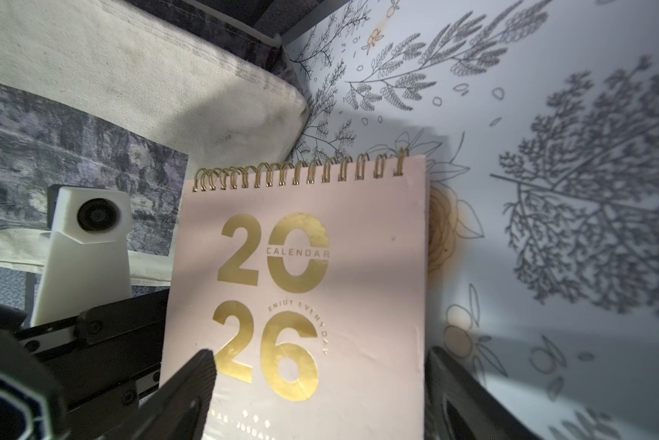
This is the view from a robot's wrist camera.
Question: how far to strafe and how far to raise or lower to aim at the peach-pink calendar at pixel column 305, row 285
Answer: 0.2 inches left, 0.6 inches up

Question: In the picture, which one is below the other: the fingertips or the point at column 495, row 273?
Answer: the fingertips

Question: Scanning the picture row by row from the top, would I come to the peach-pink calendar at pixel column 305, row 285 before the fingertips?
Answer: yes

